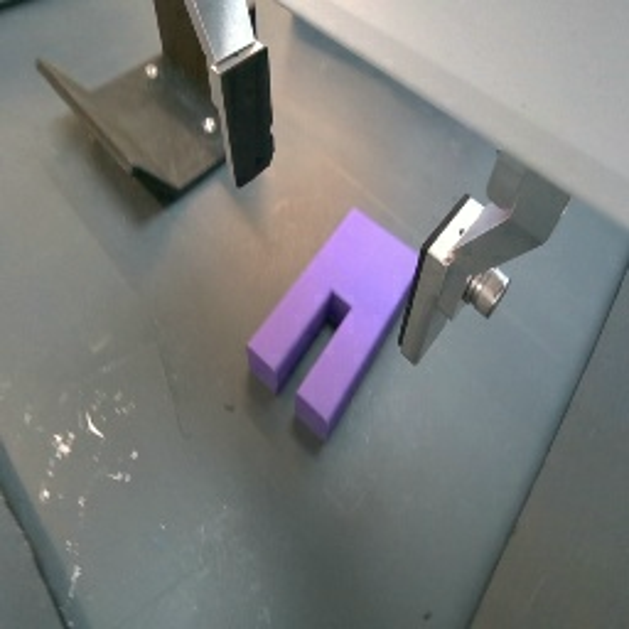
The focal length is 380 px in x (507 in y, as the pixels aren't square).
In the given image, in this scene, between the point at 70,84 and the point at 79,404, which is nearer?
the point at 79,404

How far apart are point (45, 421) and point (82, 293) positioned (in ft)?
0.202

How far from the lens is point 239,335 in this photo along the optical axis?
22.3 centimetres

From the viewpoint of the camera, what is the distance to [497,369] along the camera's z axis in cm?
22.3

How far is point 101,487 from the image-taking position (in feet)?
0.597

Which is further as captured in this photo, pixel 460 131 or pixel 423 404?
pixel 460 131

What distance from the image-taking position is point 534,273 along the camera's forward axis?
0.844 feet

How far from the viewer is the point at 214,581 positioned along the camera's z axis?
16.8 cm

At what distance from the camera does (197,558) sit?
171mm

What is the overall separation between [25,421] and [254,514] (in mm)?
123

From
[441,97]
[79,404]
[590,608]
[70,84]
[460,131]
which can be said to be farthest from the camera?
[460,131]

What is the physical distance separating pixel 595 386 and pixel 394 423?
0.110 meters

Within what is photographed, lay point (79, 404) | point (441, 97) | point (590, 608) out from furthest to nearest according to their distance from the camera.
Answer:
1. point (79, 404)
2. point (590, 608)
3. point (441, 97)

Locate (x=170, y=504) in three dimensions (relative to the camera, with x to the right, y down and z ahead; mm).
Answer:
(-65, 68, 180)

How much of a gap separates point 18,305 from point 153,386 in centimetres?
9.5

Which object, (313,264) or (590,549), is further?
(313,264)

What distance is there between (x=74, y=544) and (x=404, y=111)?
1.064 feet

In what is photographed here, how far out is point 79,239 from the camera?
0.248 metres

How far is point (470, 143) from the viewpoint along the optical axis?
1.039ft

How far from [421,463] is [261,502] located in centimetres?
8.2

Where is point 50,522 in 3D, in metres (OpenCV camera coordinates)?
(-0.118, 0.071, 0.174)

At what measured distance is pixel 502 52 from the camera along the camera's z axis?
2.54 inches

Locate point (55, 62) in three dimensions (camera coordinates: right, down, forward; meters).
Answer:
(-0.221, -0.166, 0.333)
